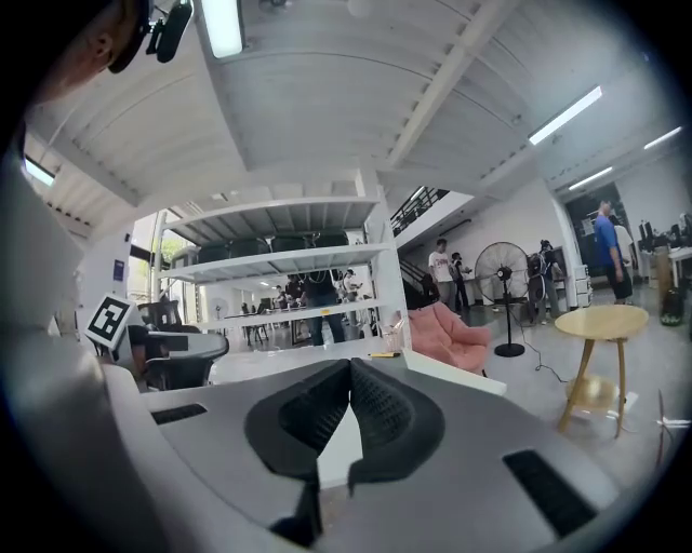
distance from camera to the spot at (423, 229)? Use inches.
183.6
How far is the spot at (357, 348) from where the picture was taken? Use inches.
60.1
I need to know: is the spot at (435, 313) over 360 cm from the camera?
no
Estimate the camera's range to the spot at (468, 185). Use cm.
246.7
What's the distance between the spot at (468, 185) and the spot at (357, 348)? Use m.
3.432
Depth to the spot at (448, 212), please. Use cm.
363.9
